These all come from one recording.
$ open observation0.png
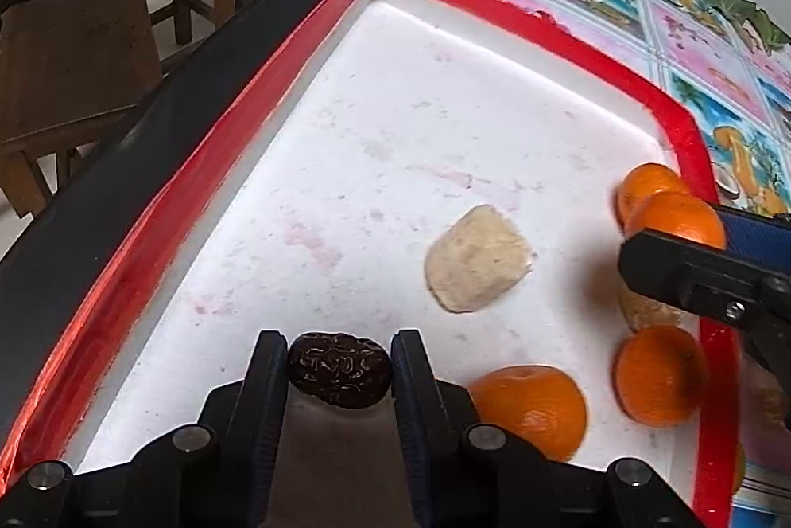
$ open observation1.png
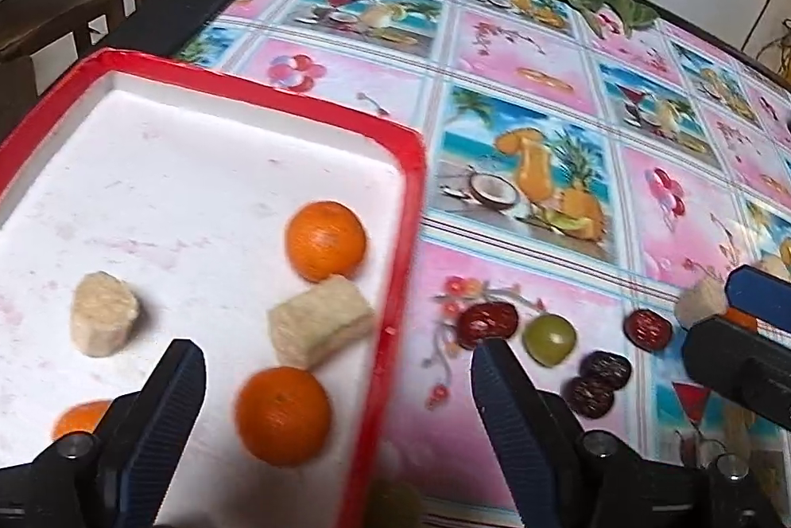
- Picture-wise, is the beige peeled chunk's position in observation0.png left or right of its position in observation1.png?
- Right.
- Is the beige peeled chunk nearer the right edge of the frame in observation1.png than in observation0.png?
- No.
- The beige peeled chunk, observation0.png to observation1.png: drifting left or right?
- Left.
